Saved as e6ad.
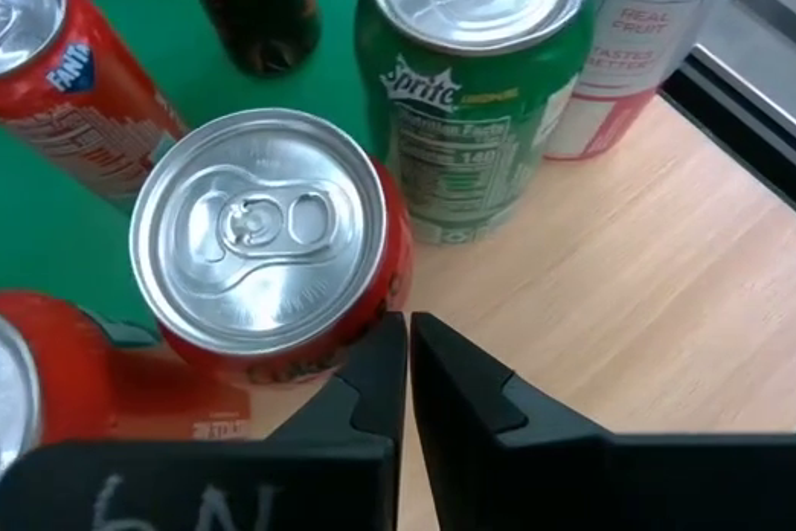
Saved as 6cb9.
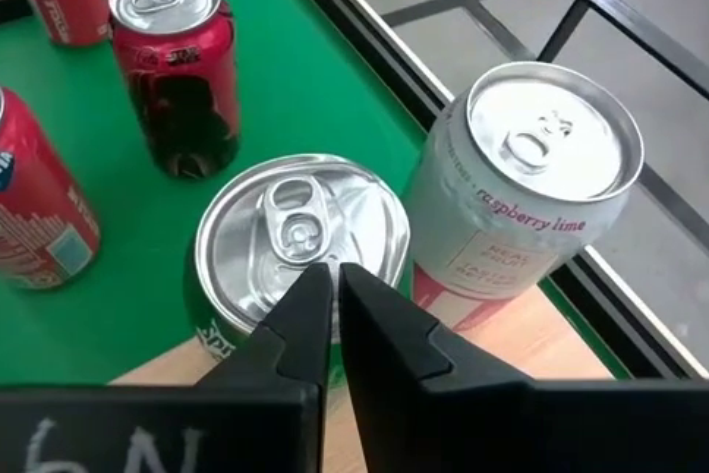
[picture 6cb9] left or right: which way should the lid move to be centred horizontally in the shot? Left.
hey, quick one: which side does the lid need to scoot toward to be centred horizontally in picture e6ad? Right.
